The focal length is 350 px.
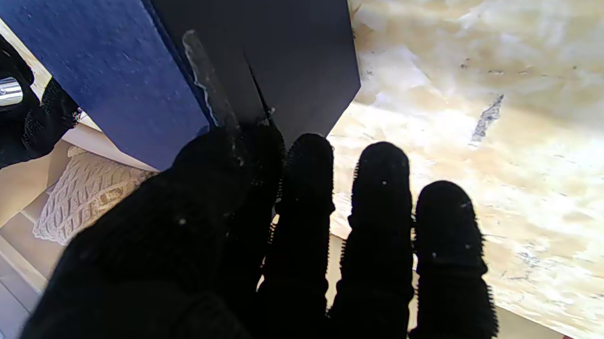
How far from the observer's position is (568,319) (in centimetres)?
29.8

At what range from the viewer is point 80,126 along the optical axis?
2.092ft

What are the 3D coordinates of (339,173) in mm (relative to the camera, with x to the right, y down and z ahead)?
(31, 3, 307)

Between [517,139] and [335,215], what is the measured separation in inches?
8.05

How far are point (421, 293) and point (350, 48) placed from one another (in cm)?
12.8

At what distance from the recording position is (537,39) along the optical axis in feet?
0.497

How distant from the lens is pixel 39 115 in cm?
19.5

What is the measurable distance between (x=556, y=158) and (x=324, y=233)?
5.44 inches

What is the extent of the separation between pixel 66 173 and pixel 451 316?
25.65 inches

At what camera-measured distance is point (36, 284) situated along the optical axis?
43.4 centimetres

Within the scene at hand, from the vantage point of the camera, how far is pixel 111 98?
0.151 m

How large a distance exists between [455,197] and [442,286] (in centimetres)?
2.9

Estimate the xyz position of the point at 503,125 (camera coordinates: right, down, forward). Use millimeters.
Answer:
(102, -22, 190)

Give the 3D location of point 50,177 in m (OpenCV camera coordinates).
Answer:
(-0.445, 0.014, 0.574)

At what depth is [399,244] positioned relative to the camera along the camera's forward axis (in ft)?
0.401

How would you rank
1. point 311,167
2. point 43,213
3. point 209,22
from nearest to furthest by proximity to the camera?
point 209,22
point 311,167
point 43,213

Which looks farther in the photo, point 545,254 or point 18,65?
point 545,254

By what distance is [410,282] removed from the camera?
0.121 metres

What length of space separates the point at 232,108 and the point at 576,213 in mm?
204

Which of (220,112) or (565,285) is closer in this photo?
(220,112)

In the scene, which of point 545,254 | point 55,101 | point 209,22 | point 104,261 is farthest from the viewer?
point 545,254

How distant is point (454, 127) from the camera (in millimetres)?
207

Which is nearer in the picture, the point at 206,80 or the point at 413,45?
the point at 206,80
